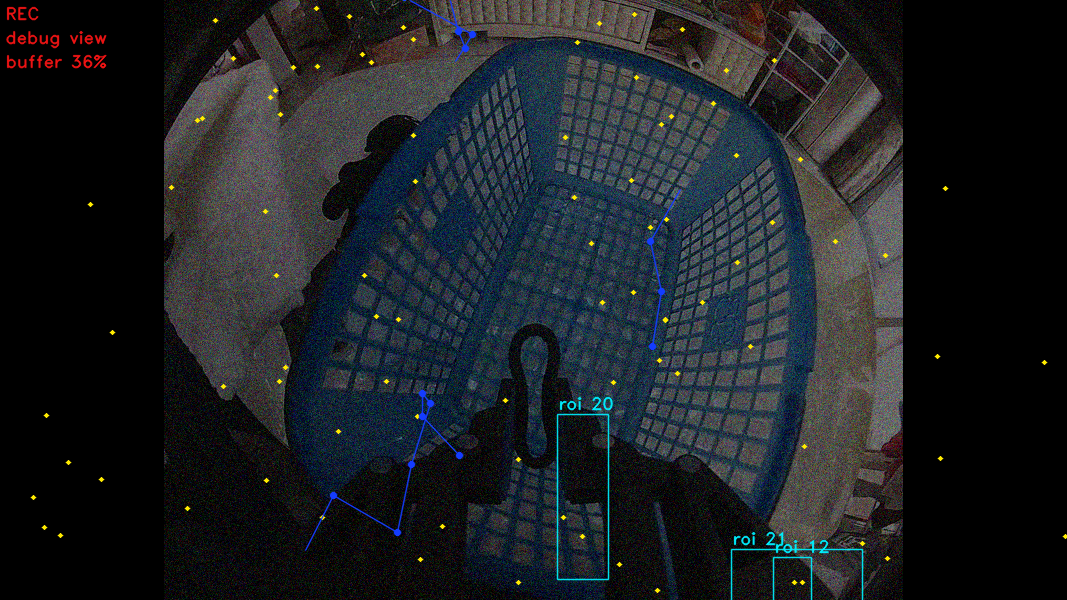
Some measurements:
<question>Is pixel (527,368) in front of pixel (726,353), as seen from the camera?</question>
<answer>No.</answer>
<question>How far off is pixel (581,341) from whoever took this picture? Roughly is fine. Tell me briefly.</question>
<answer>The depth at pixel (581,341) is 20 centimetres.</answer>
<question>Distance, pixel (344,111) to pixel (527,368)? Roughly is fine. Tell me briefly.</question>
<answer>The Euclidean distance from pixel (344,111) to pixel (527,368) measures 47 centimetres.</answer>
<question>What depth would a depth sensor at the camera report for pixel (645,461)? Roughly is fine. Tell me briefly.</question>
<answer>The camera's distance to pixel (645,461) comes out to 7 centimetres.</answer>
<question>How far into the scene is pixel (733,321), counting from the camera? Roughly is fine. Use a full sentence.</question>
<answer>In this image, the depth of pixel (733,321) is roughly 13 centimetres.</answer>
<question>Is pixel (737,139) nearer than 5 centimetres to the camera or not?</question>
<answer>No.</answer>
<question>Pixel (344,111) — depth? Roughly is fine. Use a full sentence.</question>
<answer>The estimated depth of pixel (344,111) from the camera is 28 centimetres.</answer>
